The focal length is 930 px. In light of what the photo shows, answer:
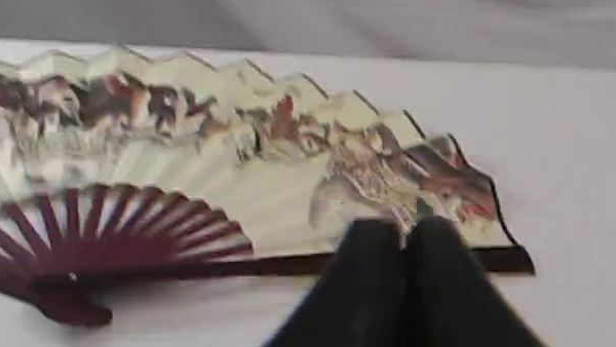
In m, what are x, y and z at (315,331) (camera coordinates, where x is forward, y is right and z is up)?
(0.088, 0.001, -0.014)

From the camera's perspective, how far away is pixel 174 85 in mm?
815

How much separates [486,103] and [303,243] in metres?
0.264

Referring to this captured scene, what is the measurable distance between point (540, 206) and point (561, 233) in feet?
0.107

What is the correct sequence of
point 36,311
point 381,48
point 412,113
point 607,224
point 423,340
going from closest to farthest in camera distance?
point 423,340 → point 36,311 → point 607,224 → point 412,113 → point 381,48

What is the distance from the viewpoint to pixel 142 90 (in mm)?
807

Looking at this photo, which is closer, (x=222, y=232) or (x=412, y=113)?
(x=222, y=232)

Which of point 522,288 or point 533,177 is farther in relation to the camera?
point 533,177

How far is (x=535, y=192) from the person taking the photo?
73.3cm

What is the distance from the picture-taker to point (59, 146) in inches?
29.30

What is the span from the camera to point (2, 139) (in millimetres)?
748

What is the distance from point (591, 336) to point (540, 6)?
1163 millimetres

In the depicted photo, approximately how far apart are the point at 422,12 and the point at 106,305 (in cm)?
117.7

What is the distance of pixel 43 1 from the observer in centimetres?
166.7

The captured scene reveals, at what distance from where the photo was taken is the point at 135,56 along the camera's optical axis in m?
0.853

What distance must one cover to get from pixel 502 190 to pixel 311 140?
15.8 centimetres

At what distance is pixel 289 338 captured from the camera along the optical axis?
87mm

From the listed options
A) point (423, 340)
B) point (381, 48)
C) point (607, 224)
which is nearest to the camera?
point (423, 340)

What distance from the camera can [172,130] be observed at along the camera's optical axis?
763 millimetres

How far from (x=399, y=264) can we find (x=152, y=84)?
0.735 metres

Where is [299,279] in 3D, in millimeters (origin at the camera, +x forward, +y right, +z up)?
(645, -5, -71)

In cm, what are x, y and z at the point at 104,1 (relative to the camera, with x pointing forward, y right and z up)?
(166.6, -36.0, 30.5)

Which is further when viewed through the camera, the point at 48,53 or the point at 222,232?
the point at 48,53
